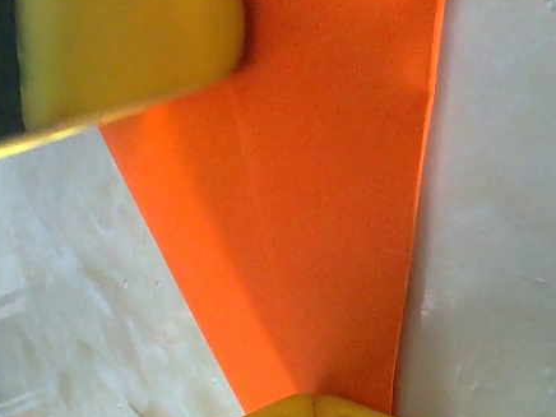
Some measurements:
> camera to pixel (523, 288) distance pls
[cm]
6.4 cm.
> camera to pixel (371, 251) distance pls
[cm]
8.1 cm.
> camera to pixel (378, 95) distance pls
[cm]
7.6 cm.
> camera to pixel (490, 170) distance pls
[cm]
6.6 cm.
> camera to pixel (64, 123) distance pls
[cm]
7.2 cm.
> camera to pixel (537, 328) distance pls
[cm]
6.3 cm.
